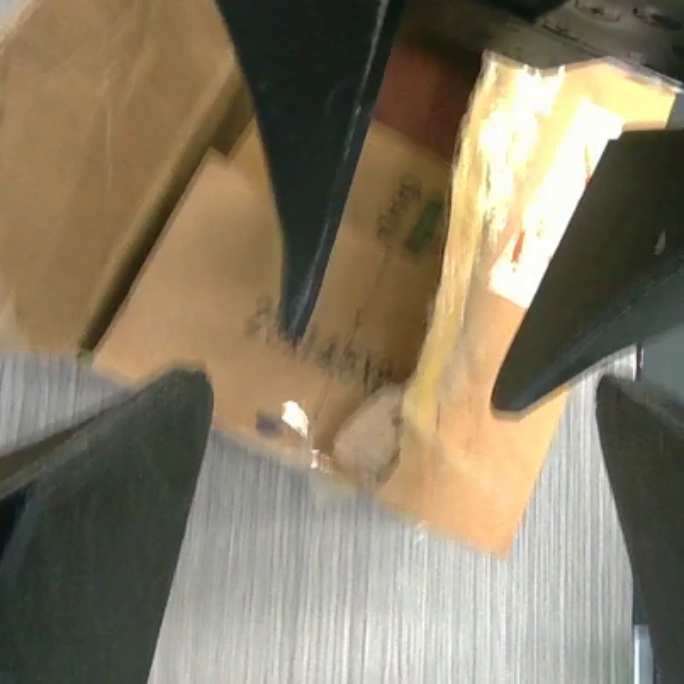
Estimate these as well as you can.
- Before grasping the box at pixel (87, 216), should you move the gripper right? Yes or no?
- No
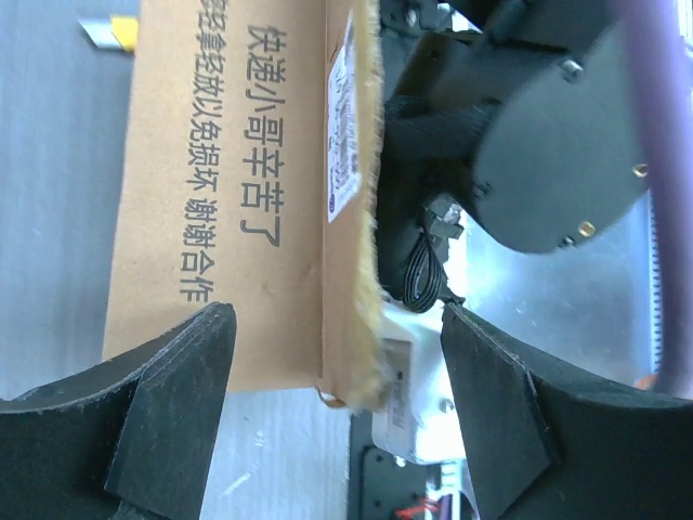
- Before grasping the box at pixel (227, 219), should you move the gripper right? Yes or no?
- No
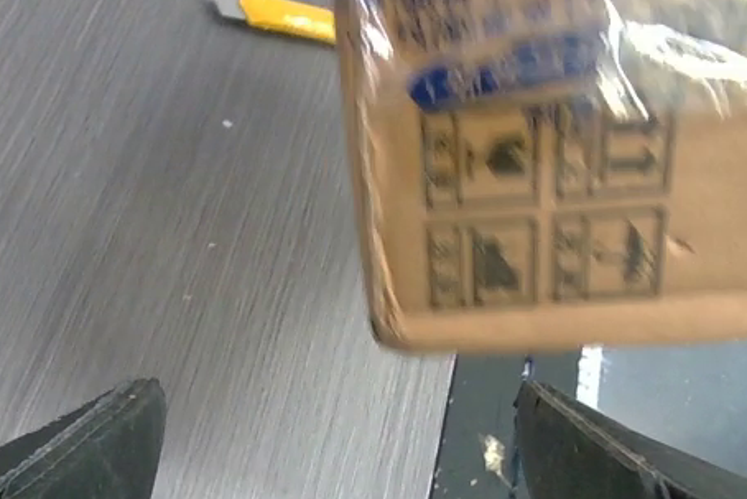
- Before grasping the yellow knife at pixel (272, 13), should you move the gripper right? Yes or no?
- No
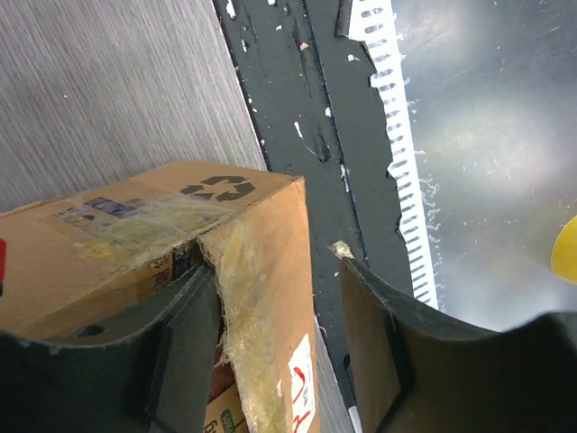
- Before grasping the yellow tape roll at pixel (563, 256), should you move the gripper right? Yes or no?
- Yes
